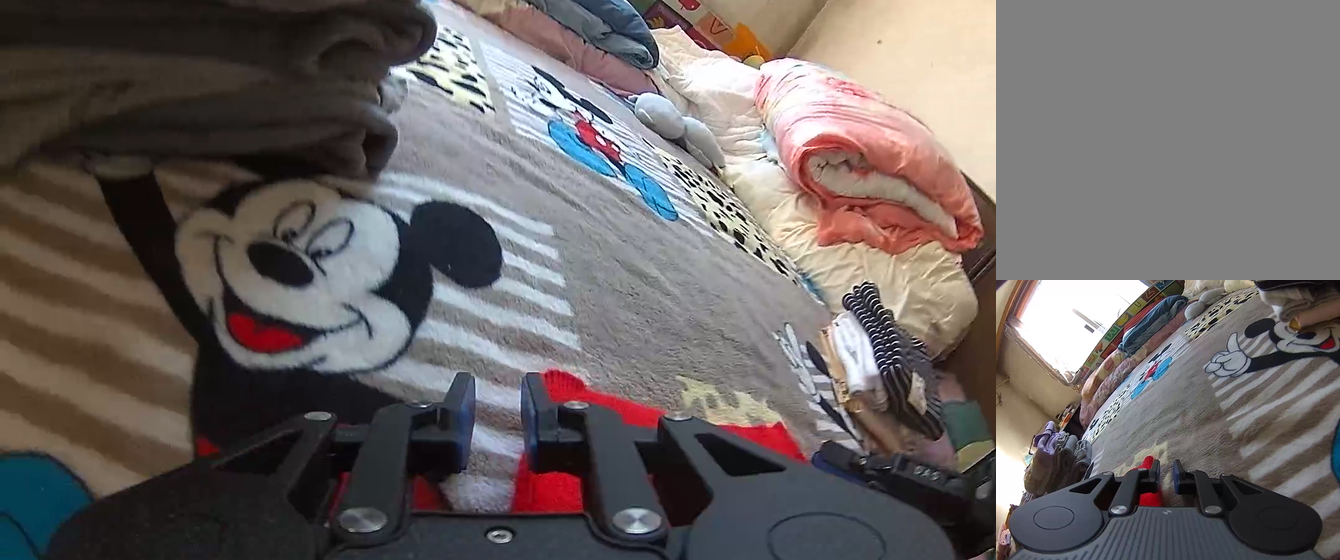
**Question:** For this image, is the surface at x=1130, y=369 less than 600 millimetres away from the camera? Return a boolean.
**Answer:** false

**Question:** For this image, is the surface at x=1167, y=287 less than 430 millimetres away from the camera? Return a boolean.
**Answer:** false

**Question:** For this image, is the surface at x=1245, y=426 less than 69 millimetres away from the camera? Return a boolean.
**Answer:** false

